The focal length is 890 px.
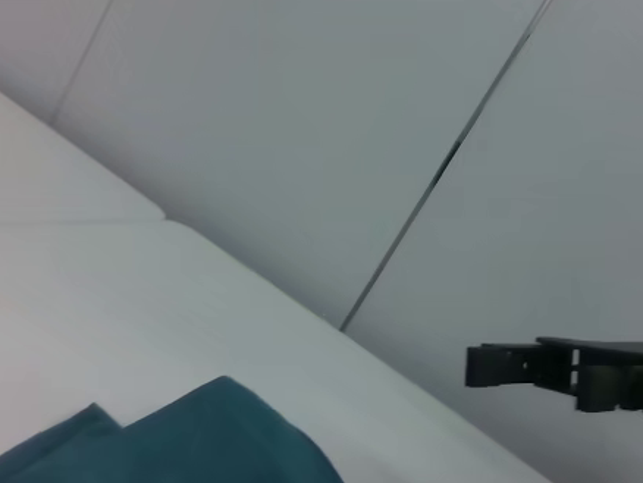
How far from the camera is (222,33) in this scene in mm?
884

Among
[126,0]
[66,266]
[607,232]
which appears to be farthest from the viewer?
[126,0]

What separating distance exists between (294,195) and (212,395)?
40.5cm

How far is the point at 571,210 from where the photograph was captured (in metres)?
0.788

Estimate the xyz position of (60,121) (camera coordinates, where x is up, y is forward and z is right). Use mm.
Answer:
(128, 954, -277)

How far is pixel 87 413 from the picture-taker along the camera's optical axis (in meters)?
0.457

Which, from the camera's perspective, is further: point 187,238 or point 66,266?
point 187,238

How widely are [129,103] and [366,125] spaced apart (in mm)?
256

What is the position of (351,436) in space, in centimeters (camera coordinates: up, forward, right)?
(-13.8, 63.1, 2.1)

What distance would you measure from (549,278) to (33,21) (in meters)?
0.594

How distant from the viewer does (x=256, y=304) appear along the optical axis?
77.7 cm

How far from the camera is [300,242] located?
34.49 inches

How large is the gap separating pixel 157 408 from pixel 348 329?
370 mm

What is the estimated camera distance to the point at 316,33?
85.2cm

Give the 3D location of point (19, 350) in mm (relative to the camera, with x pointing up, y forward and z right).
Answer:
(-60, 495, -167)

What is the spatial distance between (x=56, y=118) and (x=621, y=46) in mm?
569

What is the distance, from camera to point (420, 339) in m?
0.842

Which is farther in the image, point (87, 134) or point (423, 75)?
point (87, 134)

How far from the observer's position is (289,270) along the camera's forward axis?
2.894 ft

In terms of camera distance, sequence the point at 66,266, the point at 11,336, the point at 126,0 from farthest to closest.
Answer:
1. the point at 126,0
2. the point at 66,266
3. the point at 11,336

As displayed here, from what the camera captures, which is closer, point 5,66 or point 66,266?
point 66,266

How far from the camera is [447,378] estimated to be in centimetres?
83.7

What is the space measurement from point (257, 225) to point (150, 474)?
49.2cm
